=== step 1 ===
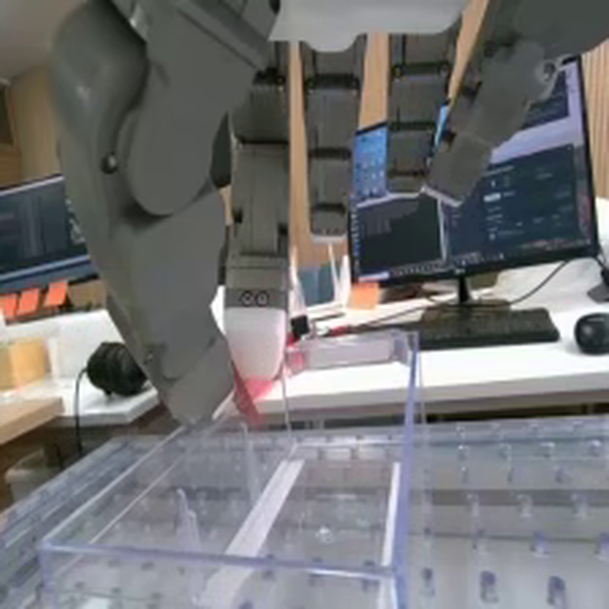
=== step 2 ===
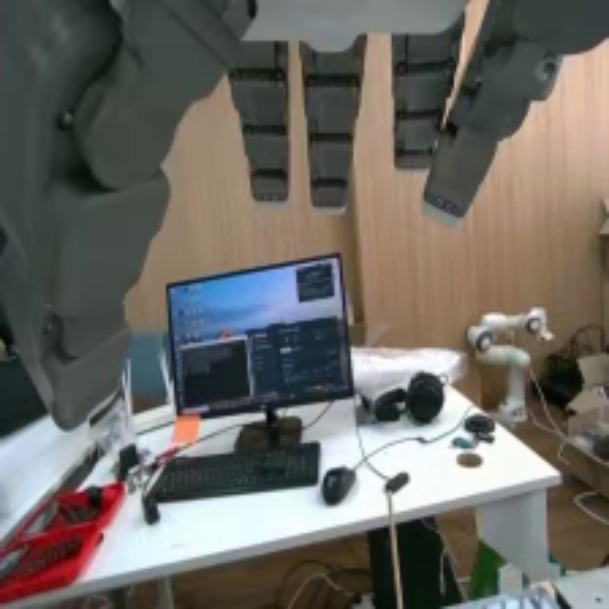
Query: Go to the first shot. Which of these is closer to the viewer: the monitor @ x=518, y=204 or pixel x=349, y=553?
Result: pixel x=349, y=553
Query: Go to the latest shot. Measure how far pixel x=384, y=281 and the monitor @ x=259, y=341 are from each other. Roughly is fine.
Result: 1715 millimeters
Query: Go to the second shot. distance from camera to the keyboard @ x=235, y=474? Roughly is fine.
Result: 962 millimeters
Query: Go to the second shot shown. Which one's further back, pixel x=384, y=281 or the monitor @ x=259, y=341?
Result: pixel x=384, y=281
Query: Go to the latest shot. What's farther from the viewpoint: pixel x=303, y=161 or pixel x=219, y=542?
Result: pixel x=303, y=161
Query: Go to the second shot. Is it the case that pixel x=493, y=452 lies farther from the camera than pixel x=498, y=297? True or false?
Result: false
